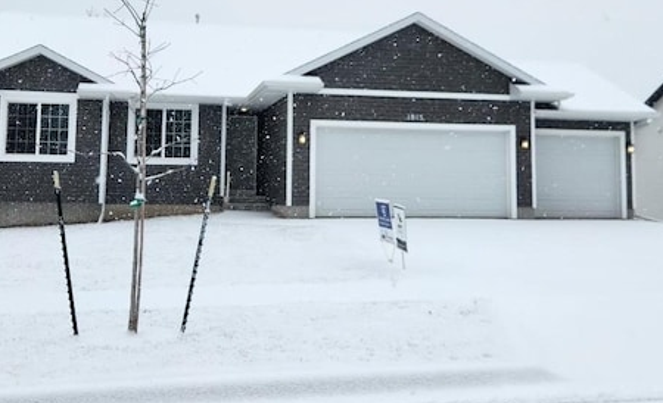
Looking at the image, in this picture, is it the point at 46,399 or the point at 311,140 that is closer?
the point at 46,399

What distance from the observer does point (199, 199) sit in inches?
604

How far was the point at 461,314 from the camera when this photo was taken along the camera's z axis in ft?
20.8

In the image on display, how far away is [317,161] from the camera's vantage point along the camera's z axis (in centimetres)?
1421

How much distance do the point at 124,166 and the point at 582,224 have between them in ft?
38.4

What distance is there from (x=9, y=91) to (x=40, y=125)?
3.51 ft

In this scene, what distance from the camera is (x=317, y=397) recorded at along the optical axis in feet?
15.0

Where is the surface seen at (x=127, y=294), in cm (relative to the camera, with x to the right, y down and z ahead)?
(-253, 116, 719)

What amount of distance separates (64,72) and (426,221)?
967 cm

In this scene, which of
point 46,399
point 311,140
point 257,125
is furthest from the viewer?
point 257,125

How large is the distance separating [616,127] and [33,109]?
1580cm

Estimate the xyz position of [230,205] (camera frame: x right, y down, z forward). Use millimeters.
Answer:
(-2842, 100, 16369)

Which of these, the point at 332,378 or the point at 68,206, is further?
the point at 68,206

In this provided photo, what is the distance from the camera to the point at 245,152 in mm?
17086

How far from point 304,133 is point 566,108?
291 inches

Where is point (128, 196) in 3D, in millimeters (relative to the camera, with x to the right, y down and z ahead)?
(-5187, -133, 14774)

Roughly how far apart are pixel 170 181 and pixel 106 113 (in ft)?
7.62

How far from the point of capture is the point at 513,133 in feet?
49.7

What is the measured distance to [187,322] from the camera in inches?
237

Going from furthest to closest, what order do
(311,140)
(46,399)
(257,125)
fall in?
(257,125), (311,140), (46,399)

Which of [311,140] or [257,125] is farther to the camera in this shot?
[257,125]

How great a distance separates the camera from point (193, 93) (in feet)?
48.5

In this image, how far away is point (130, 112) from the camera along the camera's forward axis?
14671 millimetres
